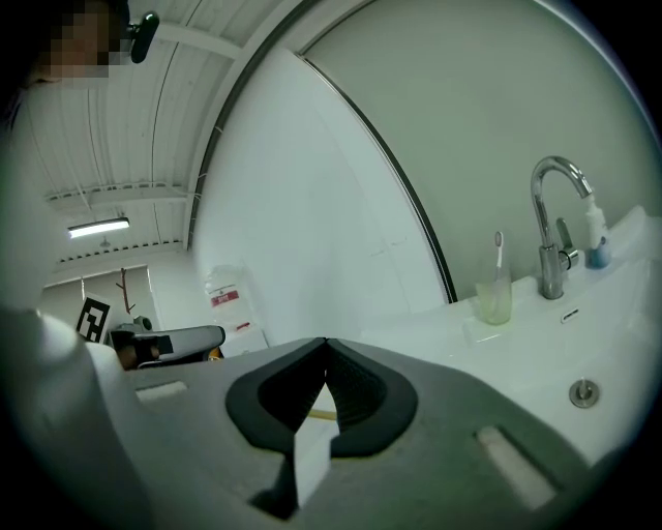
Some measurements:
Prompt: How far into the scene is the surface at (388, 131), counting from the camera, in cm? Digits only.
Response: 45.9

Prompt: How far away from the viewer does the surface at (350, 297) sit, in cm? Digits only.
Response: 51.5

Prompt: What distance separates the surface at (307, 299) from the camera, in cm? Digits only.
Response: 64.5

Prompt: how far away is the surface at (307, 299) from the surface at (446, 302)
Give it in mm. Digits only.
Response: 499

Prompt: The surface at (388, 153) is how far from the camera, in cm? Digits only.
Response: 48.3

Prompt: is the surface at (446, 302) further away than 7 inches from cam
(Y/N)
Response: Y

